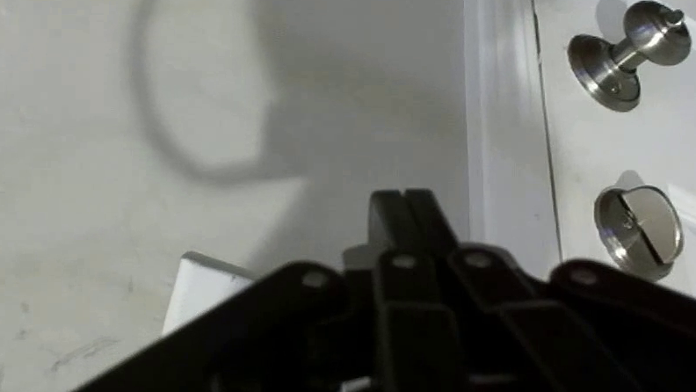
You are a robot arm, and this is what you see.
**Which is more close to camera, point (x=371, y=232) or point (x=695, y=55)?**
Point (x=371, y=232)

**Pick the nearer of point (x=476, y=163) and point (x=250, y=234).**
Point (x=250, y=234)

**Can you estimate how far point (x=695, y=55) is from point (x=97, y=178)?**
57.3 cm

**I want to know how far point (x=97, y=178) is from the camera.**
26.2 cm

